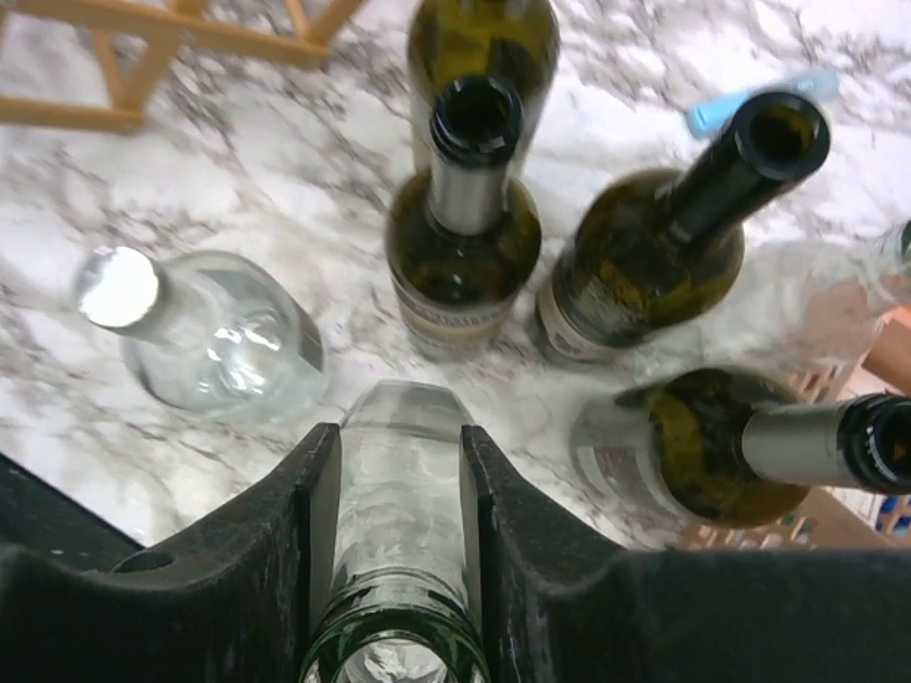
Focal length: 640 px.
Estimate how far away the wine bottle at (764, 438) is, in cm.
26.6
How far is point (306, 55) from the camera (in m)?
0.48
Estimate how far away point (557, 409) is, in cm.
46.6
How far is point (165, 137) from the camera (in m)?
0.50
